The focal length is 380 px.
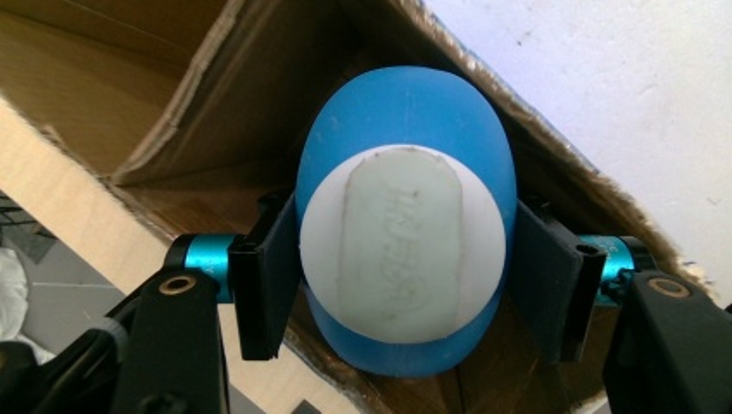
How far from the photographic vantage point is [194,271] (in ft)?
0.24

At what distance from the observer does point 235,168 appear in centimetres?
18.7

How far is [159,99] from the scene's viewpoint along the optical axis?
7.62 inches

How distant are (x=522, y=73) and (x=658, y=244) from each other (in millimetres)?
190

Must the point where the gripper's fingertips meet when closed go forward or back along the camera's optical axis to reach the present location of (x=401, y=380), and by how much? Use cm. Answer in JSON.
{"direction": "forward", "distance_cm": 2.6}

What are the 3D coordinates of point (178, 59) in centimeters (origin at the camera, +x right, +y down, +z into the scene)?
(-12.7, -10.0, 25.3)

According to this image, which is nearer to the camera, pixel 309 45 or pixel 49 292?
pixel 309 45

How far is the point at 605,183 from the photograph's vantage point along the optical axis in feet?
0.31

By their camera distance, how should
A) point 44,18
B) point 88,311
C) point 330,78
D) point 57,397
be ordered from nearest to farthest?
point 57,397, point 44,18, point 330,78, point 88,311

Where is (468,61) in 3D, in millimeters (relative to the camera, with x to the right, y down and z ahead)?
(26, -37, 94)

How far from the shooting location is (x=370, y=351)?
89 mm

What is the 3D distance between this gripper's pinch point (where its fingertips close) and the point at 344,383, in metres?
0.05

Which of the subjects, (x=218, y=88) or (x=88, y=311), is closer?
(x=218, y=88)

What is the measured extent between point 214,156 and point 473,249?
0.12 meters

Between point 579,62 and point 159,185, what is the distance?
248mm

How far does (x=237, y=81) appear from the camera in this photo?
0.426 feet

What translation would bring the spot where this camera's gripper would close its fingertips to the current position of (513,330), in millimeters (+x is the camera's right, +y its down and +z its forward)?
(56, 47, 52)

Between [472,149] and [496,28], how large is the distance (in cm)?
20.1

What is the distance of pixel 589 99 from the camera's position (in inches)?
9.43

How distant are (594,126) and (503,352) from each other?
16.7cm

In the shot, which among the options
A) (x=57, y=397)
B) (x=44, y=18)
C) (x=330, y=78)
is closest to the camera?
(x=57, y=397)

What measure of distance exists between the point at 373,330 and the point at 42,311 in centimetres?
157.1

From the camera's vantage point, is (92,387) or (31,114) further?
(31,114)

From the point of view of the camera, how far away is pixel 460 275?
76 millimetres

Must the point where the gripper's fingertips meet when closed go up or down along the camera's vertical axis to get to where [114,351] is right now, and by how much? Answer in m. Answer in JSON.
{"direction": "down", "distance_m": 0.018}

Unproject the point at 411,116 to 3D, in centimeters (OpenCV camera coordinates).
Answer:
(1.0, -1.9, 8.0)

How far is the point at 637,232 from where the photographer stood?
0.09 meters
